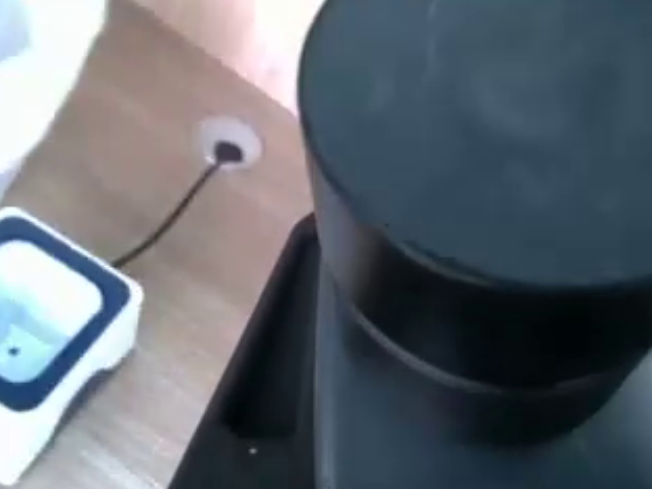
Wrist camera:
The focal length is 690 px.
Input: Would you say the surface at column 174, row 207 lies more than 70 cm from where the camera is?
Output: No.
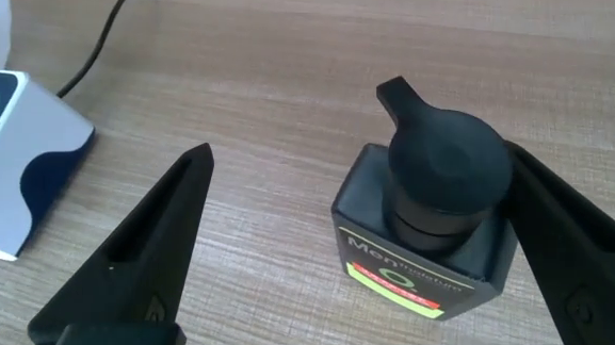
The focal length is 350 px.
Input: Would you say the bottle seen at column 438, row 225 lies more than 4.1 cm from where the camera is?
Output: Yes.
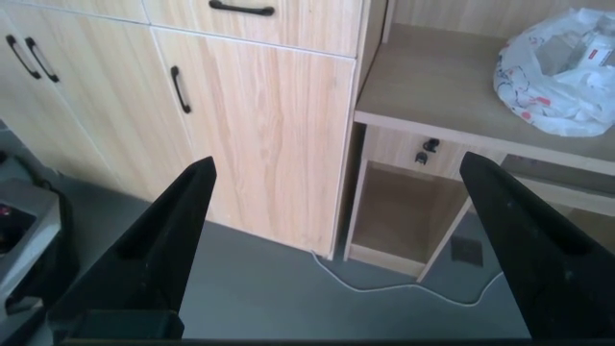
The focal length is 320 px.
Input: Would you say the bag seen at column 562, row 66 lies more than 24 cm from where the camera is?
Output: Yes.
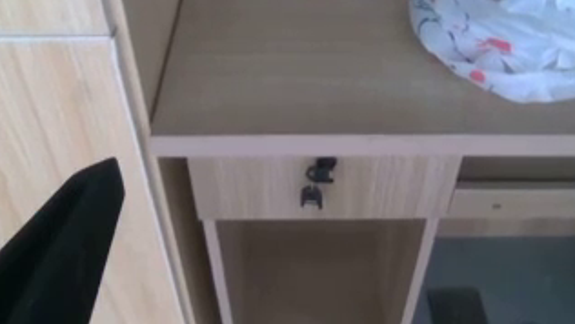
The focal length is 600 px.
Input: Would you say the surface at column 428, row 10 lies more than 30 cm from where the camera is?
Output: Yes.
